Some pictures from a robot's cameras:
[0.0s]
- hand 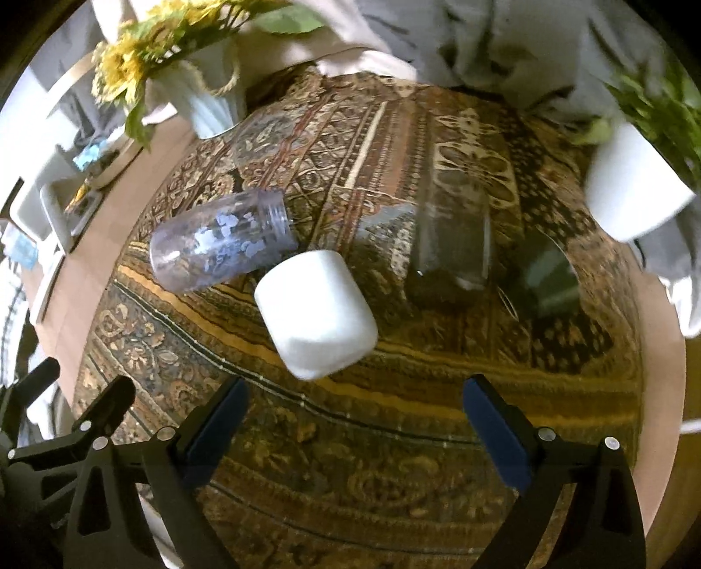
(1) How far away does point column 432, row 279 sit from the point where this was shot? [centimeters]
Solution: 16.2
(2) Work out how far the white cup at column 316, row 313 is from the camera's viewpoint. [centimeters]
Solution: 15.0
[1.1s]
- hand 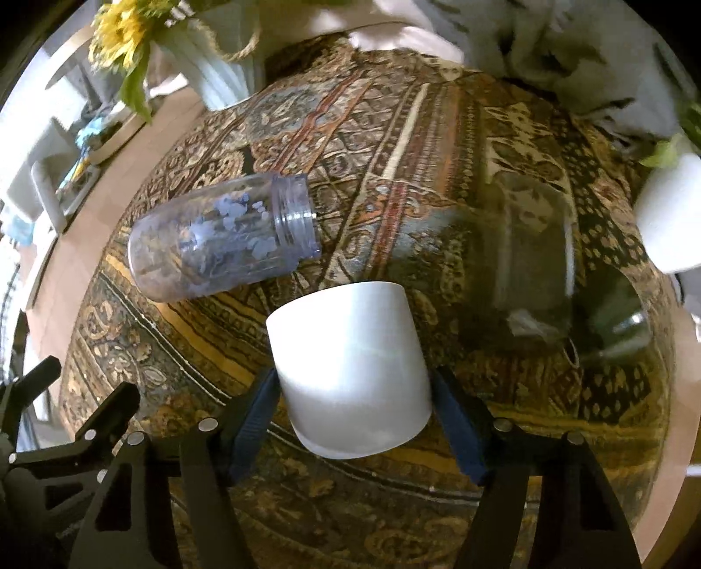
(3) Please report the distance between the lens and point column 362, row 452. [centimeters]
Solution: 9.1
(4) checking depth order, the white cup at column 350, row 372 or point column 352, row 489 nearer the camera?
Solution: white cup at column 350, row 372
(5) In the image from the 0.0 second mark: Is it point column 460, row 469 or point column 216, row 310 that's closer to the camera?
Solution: point column 460, row 469
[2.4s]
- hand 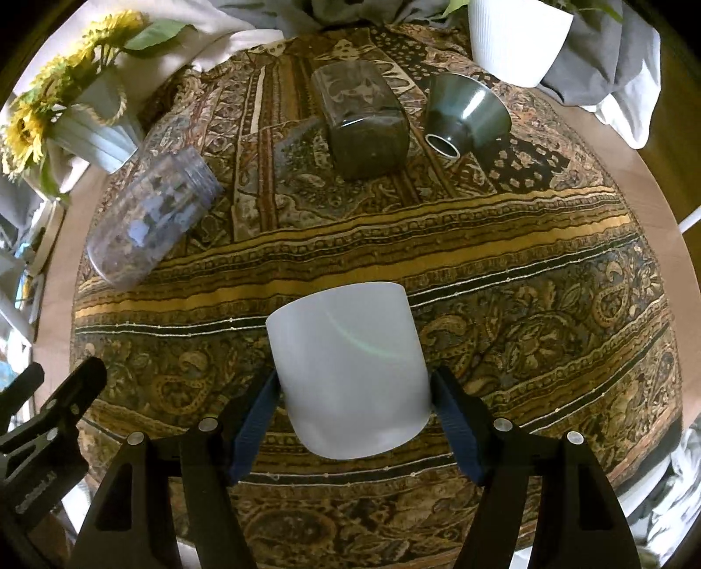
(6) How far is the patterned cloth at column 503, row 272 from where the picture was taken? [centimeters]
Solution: 15.9
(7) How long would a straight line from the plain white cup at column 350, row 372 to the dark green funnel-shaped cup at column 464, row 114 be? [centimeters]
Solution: 19.0
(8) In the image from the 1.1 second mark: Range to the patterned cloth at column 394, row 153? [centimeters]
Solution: 21.6
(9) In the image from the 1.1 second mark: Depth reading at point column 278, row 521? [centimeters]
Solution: 12.6
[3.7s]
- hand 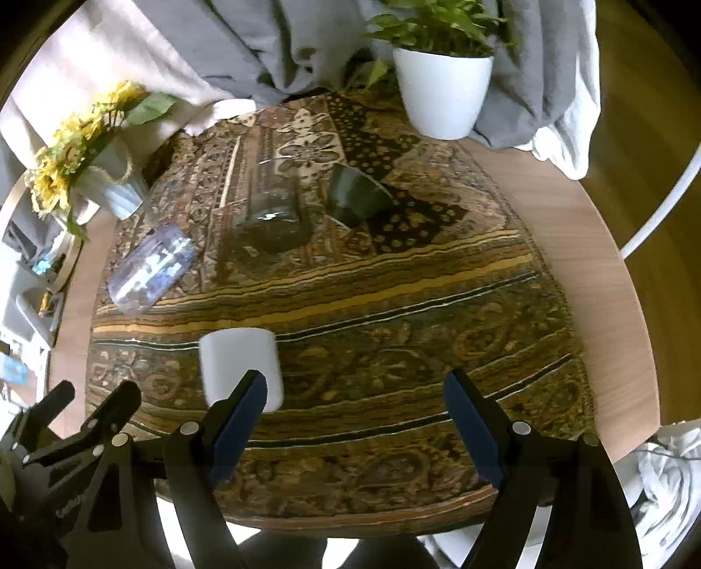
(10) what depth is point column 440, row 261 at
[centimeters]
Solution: 26.1
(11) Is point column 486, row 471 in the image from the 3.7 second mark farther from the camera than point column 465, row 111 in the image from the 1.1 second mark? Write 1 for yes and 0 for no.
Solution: 0
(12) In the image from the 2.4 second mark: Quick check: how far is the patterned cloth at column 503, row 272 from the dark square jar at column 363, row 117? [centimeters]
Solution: 13.3
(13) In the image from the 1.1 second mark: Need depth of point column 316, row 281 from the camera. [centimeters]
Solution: 17.6
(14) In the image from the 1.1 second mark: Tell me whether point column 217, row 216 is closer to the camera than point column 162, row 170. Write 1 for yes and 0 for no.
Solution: 1
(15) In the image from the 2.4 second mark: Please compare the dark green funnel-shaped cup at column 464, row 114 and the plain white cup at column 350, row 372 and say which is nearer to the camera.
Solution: plain white cup
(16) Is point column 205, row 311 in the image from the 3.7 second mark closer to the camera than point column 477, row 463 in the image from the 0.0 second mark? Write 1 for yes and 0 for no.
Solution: 0
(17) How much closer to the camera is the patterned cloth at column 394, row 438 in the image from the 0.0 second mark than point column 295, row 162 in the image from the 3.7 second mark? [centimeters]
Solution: 18.5
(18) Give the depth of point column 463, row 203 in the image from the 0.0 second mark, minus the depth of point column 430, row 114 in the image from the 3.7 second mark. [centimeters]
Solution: -14.2
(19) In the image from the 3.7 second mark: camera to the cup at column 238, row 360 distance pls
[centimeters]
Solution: 18.5
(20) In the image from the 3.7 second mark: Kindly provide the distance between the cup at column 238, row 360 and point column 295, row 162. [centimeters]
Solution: 30.4
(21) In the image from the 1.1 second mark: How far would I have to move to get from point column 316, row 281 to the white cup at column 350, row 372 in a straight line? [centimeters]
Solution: 9.5
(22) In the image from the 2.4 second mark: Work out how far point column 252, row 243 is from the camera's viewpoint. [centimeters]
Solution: 18.6
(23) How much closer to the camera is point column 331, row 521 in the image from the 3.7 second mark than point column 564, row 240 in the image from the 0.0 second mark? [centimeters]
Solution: 5.3
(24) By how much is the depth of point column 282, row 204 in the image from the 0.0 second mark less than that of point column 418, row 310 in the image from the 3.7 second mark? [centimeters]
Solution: 5.7
